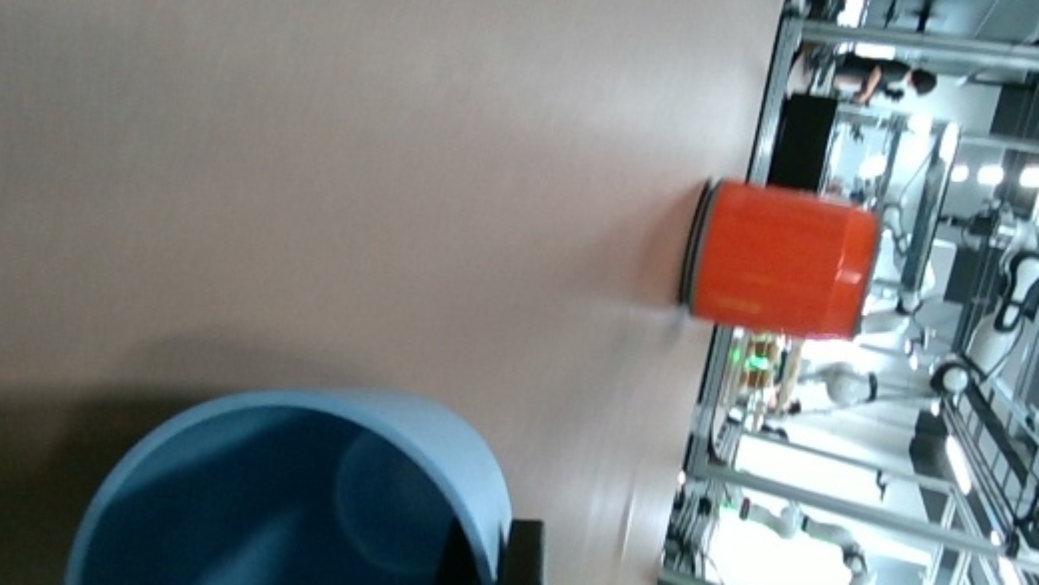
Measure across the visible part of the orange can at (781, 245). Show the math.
True size ≈ 16.9 cm
Endpoints: (767, 329), (791, 190)
Size in the image = sqrt((791 - 767)^2 + (329 - 190)^2) = 141 px
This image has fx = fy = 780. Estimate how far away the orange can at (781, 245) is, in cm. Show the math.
Distance = focal length * true size / size in the image = 780 * 16.9 / 141 = 93.5 cm
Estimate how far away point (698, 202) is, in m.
0.926
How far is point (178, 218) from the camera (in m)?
0.171
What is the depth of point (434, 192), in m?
0.283
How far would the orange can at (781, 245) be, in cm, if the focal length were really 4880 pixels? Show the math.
Distance = focal length * true size / size in the image = 4880 * 16.9 / 141 = 584.9 cm
